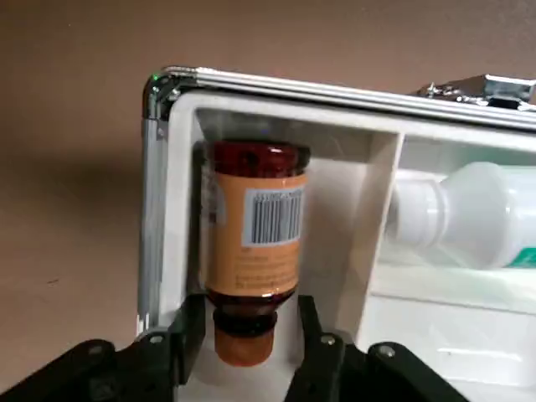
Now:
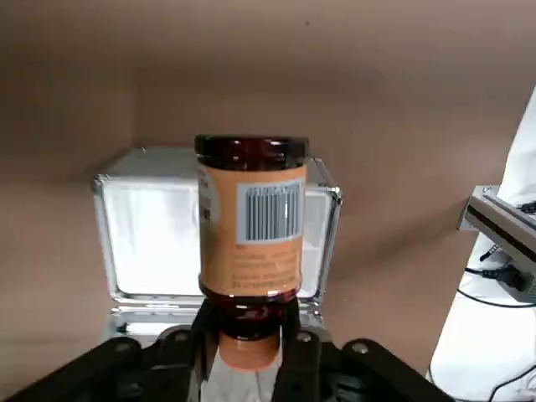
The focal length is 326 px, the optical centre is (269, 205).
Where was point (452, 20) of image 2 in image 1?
out of view
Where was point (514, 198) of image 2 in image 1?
out of view
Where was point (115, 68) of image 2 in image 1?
out of view
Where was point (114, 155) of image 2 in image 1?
hidden
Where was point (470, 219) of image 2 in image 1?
out of view
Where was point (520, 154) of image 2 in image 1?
out of view
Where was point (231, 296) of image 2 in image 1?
moved
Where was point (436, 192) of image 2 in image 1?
out of view
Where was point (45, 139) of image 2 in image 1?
[65, 83]
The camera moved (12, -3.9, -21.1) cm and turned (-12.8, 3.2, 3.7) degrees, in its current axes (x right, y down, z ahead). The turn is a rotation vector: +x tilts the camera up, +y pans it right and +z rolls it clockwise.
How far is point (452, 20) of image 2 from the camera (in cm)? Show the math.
Same point in image 1: out of view, so can't triangulate
Depth by eye ≈ 37.2 cm
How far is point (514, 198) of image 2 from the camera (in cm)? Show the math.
Same point in image 1: out of view, so can't triangulate
Depth by eye ≈ 48.0 cm
